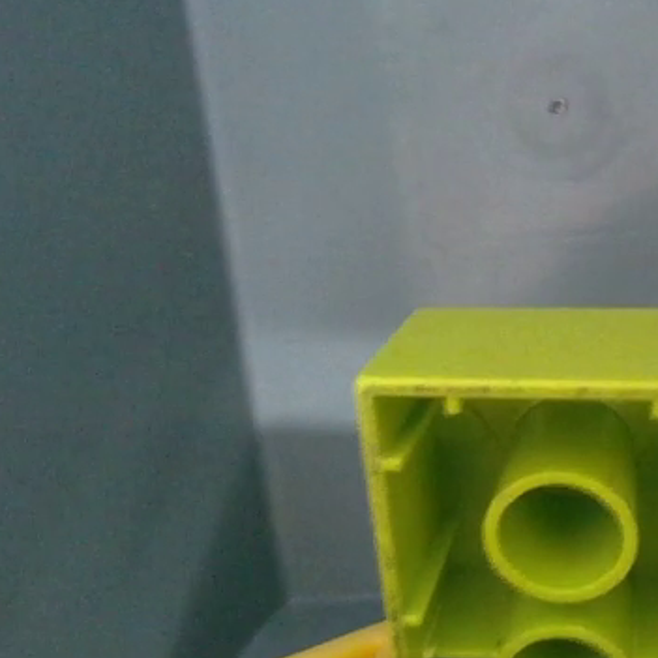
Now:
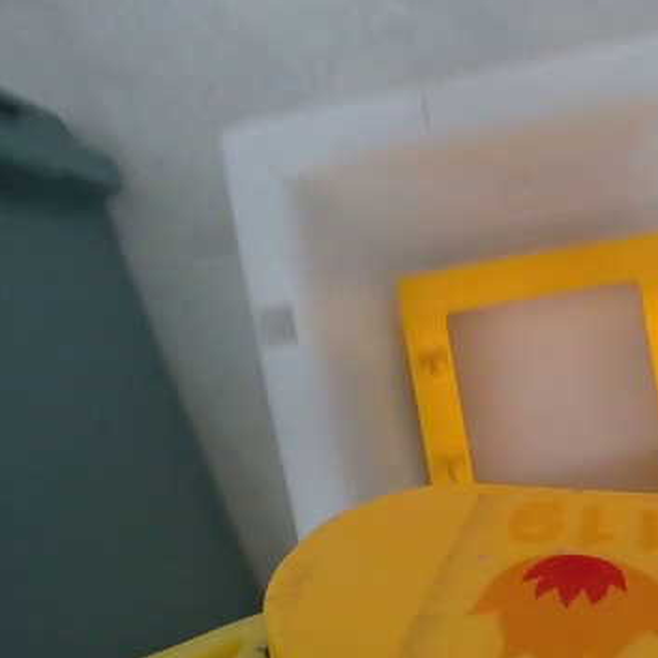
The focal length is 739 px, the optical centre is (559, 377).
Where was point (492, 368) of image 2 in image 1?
out of view
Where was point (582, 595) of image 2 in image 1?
moved
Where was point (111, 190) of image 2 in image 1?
out of view
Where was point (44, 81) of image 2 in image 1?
out of view
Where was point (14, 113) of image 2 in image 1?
out of view
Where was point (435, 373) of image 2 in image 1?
out of view
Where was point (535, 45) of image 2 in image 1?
out of view
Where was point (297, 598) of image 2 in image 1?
moved
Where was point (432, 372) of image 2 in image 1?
out of view
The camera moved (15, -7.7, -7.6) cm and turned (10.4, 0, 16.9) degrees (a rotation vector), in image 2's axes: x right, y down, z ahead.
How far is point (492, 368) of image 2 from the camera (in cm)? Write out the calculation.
Match in image 1: out of view, so can't triangulate
Depth by eye ≈ 20.0 cm
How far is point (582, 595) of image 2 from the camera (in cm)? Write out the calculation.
Match in image 1: it moved, so can't triangulate
Depth by eye ≈ 7.3 cm
